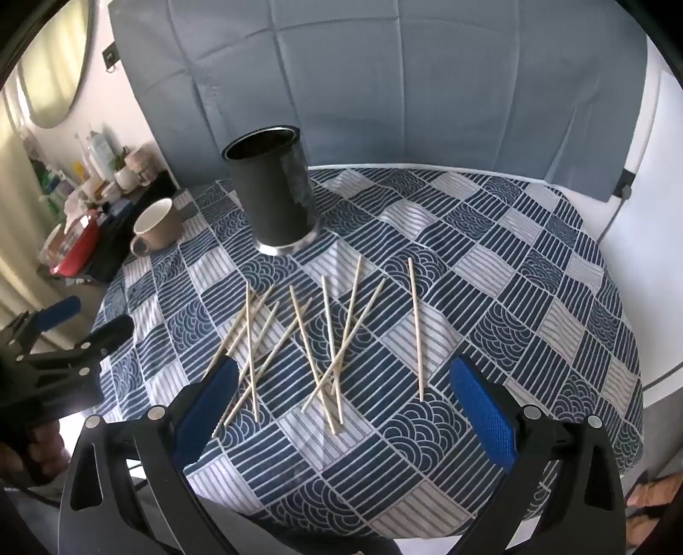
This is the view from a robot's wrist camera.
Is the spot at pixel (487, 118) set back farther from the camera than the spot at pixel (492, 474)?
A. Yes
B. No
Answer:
A
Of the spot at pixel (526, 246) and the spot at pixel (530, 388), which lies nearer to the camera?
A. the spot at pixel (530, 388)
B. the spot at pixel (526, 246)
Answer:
A
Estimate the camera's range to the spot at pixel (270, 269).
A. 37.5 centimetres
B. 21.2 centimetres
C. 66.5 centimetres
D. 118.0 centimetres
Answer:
A
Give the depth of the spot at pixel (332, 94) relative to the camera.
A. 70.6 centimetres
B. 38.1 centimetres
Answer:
B
